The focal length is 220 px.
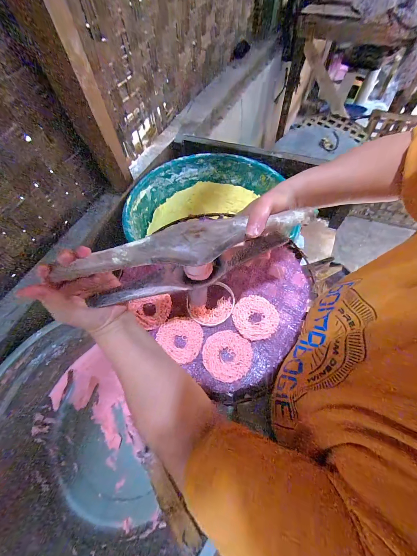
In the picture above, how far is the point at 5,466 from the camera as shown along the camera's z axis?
1.275 feet

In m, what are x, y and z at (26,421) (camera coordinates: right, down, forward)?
(-0.351, 0.277, 0.431)

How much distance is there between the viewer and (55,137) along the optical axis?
0.493m

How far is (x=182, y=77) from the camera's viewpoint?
826mm

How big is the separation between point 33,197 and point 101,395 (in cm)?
49.3

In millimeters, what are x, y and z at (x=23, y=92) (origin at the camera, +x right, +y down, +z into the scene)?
(-347, -348, 417)

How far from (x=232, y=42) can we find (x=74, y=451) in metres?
1.573

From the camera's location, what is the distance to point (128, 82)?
0.644 meters

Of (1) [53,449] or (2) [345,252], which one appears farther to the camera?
(2) [345,252]

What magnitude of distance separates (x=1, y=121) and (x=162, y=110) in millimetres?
539

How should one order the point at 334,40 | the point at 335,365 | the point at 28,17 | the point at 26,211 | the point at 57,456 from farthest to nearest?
the point at 334,40, the point at 26,211, the point at 57,456, the point at 28,17, the point at 335,365

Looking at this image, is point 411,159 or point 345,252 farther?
point 345,252

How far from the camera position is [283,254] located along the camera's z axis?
0.456 meters

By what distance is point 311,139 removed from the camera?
1063 millimetres

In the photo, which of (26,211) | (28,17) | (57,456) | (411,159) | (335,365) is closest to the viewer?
(335,365)

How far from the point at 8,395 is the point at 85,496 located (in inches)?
9.53

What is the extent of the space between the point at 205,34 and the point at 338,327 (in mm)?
1160

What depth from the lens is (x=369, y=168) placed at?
1.021ft

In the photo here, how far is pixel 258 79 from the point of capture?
47.75 inches

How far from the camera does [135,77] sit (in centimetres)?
65.8

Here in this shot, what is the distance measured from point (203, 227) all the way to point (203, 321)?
18.4 centimetres

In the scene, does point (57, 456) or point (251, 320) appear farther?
point (57, 456)

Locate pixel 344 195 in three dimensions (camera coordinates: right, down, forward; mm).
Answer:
(195, -118, 319)
